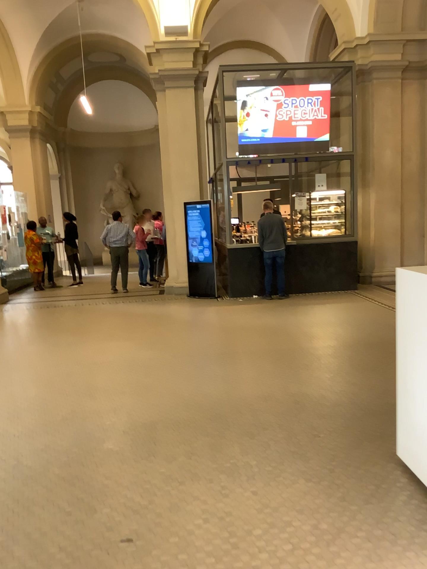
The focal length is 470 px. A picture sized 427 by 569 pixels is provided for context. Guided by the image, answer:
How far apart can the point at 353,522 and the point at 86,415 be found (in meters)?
2.17

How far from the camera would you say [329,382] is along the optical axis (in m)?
4.11

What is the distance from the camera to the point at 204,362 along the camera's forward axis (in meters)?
4.83

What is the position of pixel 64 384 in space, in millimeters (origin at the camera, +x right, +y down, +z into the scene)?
(-1385, 940, 4371)

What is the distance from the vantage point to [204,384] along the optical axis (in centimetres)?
421

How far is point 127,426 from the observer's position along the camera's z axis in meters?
3.43

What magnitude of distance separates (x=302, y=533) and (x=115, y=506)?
968mm

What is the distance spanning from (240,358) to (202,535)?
2.74 metres

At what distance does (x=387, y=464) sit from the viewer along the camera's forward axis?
2.78 m

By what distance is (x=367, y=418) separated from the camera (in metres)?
3.39

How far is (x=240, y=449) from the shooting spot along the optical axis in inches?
119

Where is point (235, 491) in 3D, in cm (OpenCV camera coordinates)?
(12, 113, 257)

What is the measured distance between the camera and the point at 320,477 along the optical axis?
2.66 meters

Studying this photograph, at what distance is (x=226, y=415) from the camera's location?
3.54 metres

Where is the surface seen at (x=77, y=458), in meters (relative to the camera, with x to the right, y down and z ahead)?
(-0.87, 1.12, 3.02)

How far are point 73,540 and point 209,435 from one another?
1.19m
